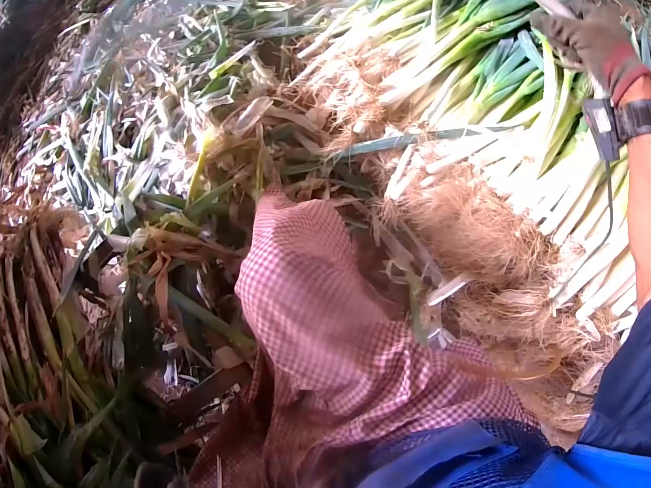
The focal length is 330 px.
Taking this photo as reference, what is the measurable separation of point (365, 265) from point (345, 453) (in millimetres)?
511

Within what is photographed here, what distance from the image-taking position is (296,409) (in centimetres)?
44.4

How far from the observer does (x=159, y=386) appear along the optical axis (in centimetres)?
80.5

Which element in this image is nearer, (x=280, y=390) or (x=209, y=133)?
(x=280, y=390)

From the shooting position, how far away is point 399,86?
28.77 inches

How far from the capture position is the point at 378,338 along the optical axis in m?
0.378

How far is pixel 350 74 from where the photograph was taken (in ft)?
2.521

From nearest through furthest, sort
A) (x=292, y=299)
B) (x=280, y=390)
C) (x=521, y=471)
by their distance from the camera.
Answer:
(x=521, y=471)
(x=292, y=299)
(x=280, y=390)

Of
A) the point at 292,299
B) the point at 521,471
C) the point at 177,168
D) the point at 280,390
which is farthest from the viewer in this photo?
the point at 177,168

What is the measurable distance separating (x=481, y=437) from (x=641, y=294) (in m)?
0.224

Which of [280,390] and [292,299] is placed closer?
[292,299]

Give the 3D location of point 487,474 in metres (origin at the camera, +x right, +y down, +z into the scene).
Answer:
(0.119, 0.185, 0.193)

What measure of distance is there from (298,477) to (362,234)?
1.934ft

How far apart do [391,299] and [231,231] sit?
0.415m

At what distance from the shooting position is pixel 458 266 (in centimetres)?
61.9

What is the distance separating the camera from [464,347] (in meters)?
0.509

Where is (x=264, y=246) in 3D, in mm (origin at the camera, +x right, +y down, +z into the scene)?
(-73, 3, 393)

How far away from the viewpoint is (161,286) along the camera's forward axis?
49.8 cm

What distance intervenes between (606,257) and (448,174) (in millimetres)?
360

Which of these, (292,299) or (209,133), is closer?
(292,299)

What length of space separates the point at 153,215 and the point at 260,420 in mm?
415

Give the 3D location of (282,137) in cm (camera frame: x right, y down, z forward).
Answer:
(-11.8, -27.3, 82.2)

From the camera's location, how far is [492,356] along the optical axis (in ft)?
2.236
